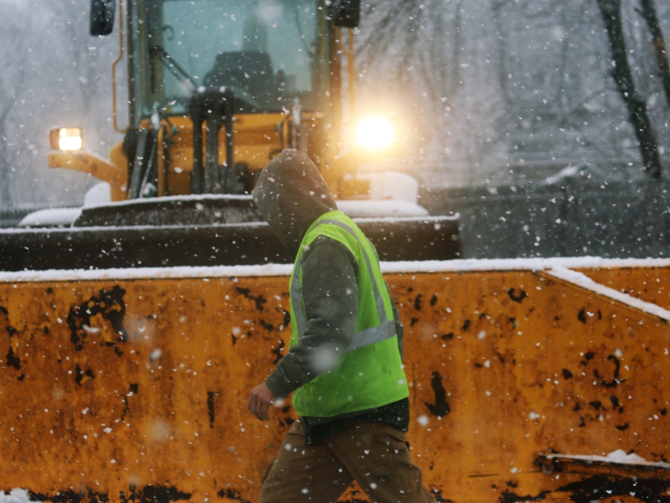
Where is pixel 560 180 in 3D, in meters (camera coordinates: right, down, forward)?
(3.52, -1.11, 22.73)

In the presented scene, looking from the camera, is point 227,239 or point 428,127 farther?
point 428,127

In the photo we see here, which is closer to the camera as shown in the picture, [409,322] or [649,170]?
[409,322]

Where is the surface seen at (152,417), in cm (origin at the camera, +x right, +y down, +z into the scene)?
(-75, 68, 593)

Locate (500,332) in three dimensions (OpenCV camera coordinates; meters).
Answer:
(0.68, 0.33, 5.97)

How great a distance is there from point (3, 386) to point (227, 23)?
5.55 metres

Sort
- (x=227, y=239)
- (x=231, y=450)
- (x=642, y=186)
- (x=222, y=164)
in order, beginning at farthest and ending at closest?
1. (x=642, y=186)
2. (x=222, y=164)
3. (x=227, y=239)
4. (x=231, y=450)

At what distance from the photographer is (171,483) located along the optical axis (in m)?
5.90

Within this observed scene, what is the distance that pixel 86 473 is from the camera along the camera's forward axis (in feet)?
19.5

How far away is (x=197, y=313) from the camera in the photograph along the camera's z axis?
5.96 m

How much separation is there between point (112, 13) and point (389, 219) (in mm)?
2773

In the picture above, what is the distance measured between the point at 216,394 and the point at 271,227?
4.18 feet

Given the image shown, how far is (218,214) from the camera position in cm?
900

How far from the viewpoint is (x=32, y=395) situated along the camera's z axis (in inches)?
236

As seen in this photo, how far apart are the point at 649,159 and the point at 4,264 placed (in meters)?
18.5

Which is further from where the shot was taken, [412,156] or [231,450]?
[412,156]

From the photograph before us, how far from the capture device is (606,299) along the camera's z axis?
573cm

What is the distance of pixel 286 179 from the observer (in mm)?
4650

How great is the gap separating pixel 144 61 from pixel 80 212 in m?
1.55

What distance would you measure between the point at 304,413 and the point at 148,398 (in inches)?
57.9

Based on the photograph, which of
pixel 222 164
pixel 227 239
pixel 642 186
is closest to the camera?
pixel 227 239

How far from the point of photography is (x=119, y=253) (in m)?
8.81

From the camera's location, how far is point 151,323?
5.97m
